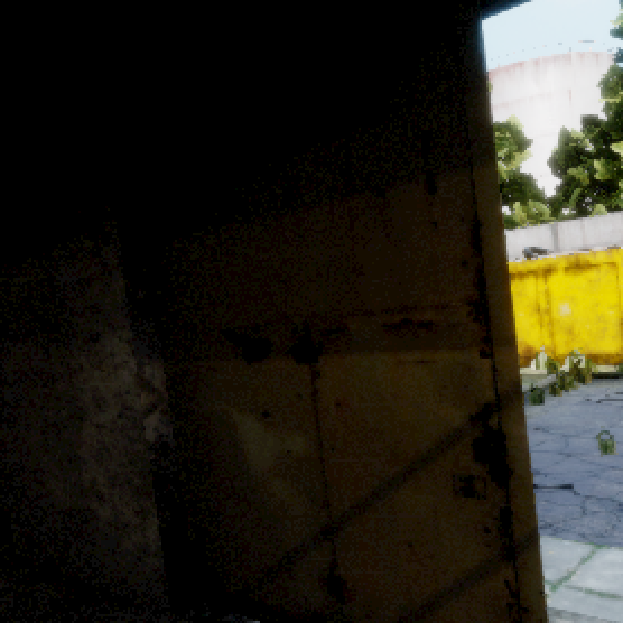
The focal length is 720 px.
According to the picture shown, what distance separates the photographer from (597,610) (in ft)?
18.4

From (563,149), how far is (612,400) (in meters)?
22.9

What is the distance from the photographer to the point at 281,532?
4.83 m

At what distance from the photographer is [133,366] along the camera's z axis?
5.19 m

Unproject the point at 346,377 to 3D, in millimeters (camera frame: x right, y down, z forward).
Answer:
(185, 404, 4334)

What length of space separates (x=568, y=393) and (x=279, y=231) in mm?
11366

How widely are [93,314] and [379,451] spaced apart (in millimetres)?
2564

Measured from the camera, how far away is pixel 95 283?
17.7 feet

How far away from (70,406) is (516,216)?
26988mm

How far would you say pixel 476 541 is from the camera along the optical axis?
153 inches

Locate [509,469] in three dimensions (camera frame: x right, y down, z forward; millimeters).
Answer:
(981, 807, 3732)

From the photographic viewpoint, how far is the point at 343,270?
426cm

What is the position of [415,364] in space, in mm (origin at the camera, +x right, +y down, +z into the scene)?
(550, 297, 4020)

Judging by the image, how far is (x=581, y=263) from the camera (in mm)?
17257

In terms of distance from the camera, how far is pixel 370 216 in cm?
410

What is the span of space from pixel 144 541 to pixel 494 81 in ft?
188

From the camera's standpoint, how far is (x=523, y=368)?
725 inches
